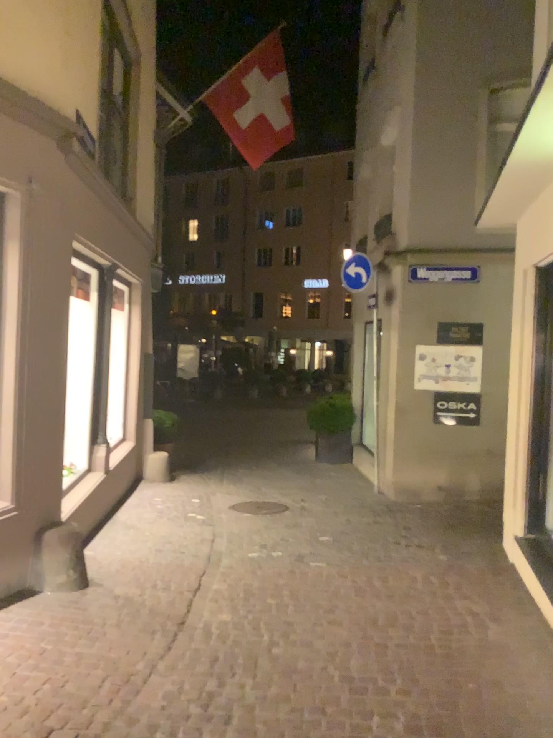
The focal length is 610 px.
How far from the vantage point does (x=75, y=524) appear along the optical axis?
475 centimetres

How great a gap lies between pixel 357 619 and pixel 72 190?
374 centimetres

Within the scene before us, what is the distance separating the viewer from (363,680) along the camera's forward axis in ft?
10.3

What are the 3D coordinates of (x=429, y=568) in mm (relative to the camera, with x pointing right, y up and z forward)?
(1245, -1674, 4961)

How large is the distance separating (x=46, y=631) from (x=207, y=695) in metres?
1.17

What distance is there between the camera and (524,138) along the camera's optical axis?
3354 mm

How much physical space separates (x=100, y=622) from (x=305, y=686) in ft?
4.59

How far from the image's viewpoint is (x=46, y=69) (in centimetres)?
422

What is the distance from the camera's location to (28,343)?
415 centimetres

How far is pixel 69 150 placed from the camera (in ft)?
15.2

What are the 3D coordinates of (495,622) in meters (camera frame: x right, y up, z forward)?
(1.40, -1.66, 3.89)

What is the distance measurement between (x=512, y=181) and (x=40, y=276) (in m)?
3.32

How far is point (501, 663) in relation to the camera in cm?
336

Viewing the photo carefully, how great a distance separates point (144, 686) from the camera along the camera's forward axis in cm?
306

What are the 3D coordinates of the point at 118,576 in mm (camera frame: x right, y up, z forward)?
(-1173, -1607, 4570)

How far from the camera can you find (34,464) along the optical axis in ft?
13.9
